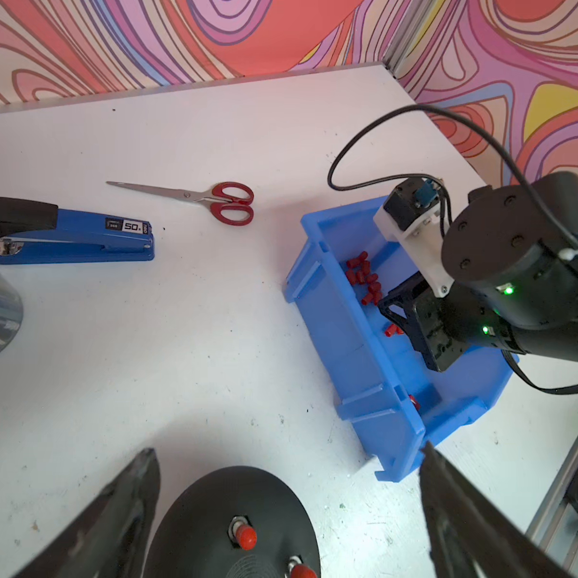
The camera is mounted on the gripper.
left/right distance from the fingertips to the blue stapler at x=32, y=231 left by 9.2in
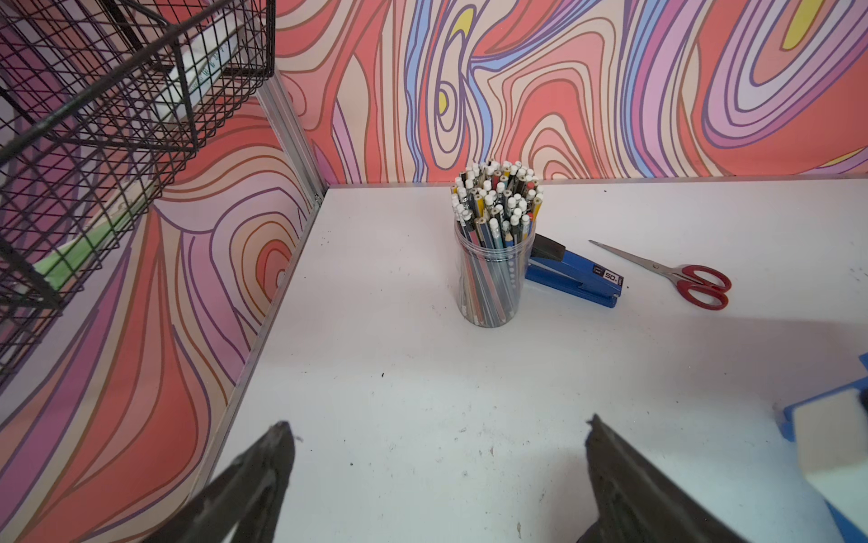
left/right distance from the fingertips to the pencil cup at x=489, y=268 right by 2.2in
